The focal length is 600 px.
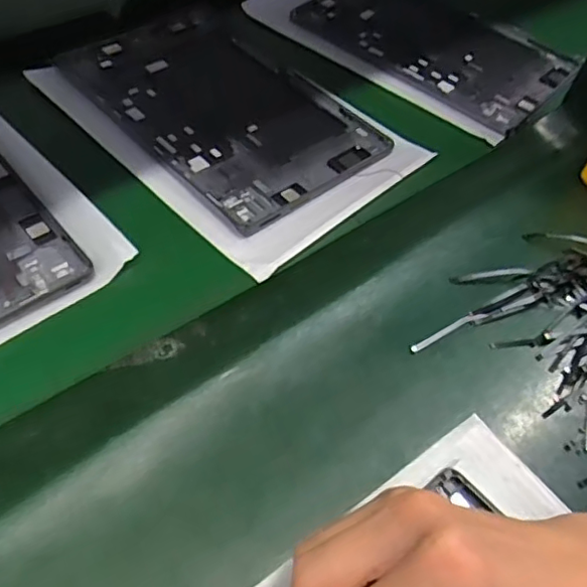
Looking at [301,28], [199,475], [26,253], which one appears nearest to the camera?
[199,475]

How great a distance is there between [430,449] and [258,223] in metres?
0.191

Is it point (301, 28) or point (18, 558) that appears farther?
point (301, 28)

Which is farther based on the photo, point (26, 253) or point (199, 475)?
point (26, 253)

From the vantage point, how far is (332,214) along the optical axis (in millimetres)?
437

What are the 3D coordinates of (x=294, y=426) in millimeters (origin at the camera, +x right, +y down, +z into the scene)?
(0, 73, 333)

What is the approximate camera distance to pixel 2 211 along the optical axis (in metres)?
0.400

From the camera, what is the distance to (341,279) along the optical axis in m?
0.403

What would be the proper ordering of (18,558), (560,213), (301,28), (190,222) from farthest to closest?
(301,28) > (560,213) > (190,222) > (18,558)

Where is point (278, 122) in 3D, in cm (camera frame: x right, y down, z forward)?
(-1.3, -14.2, 49.7)

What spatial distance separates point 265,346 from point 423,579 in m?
0.175

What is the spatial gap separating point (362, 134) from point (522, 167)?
0.429ft

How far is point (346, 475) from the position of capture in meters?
0.323

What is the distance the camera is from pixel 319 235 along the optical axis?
1.394ft

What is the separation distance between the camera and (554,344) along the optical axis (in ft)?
1.294

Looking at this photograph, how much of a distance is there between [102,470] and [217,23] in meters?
0.445

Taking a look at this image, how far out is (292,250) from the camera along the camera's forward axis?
0.414 m

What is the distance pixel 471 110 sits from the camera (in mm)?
546

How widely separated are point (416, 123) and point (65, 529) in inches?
16.19

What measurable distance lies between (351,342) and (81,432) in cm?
16.5

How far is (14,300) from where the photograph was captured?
358mm

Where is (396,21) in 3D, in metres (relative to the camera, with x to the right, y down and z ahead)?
(0.105, -0.278, 0.620)
